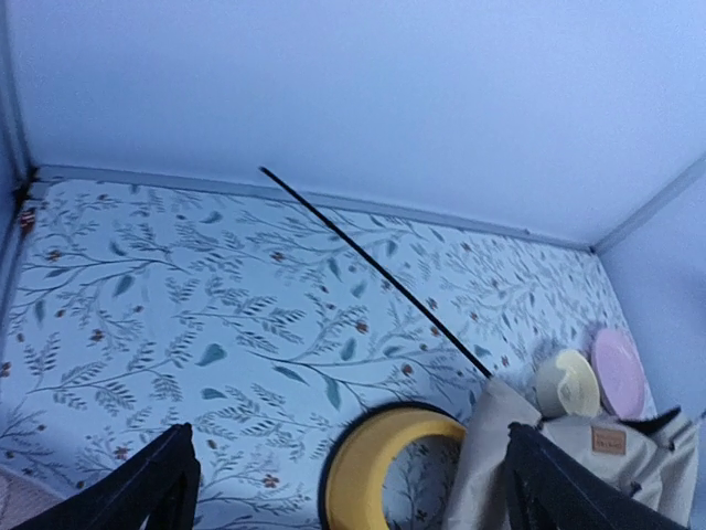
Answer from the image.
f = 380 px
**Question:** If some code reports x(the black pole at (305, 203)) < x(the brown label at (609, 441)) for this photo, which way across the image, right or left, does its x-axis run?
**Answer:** right

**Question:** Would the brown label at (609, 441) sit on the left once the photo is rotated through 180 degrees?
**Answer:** yes

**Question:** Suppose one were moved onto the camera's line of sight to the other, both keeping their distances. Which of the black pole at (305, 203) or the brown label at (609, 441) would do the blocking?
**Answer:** the brown label

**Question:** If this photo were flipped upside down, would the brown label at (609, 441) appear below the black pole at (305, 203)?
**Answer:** no

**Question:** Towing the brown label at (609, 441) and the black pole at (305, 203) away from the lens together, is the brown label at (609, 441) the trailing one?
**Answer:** yes

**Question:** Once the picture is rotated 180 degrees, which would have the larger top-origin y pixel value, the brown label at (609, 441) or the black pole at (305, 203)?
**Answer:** the black pole

